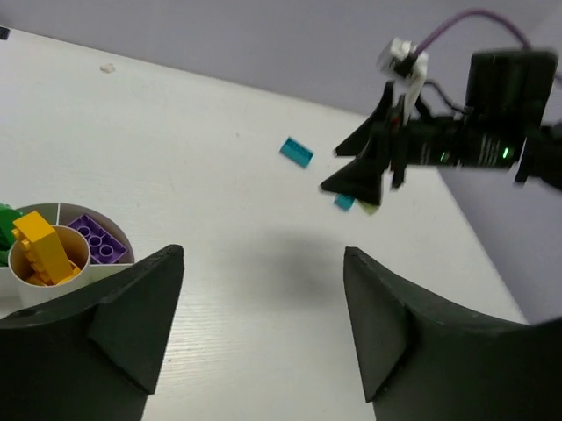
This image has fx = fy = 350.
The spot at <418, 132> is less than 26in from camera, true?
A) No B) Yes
B
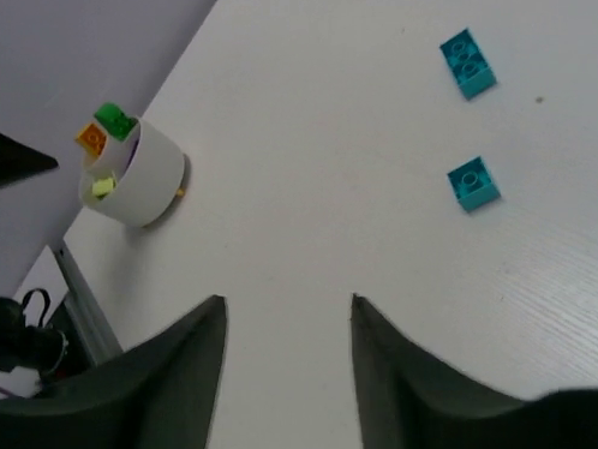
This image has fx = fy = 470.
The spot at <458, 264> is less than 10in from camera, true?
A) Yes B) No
B
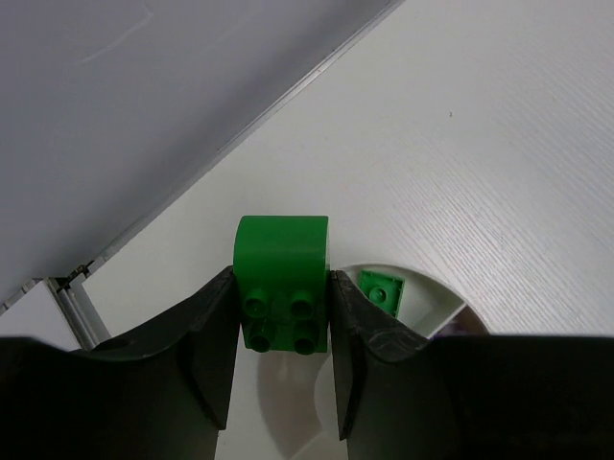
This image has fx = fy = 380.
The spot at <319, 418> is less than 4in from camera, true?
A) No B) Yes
A
